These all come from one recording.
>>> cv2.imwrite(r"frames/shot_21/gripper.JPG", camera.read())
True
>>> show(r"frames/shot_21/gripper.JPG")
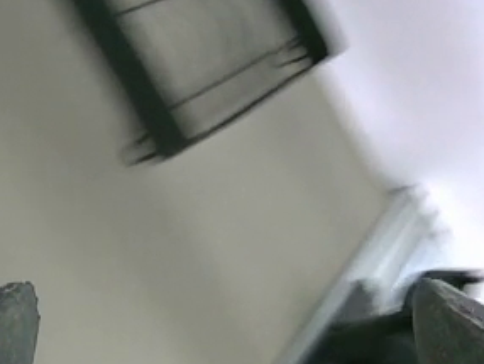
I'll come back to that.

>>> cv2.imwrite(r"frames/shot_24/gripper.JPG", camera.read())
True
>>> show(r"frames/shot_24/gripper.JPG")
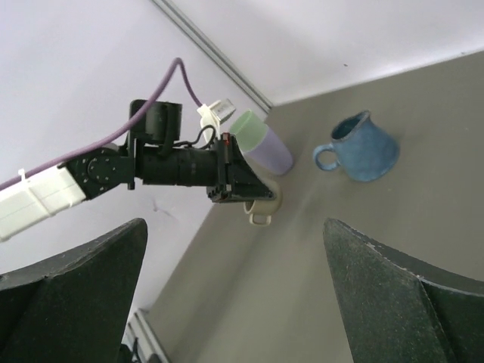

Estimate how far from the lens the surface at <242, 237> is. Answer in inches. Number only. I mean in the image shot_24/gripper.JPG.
25.8
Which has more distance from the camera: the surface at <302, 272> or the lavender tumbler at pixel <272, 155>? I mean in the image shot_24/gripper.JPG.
lavender tumbler at pixel <272, 155>
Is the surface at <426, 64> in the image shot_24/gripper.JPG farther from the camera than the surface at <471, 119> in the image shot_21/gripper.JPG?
No.
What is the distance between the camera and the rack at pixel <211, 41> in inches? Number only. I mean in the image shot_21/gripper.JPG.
26.0
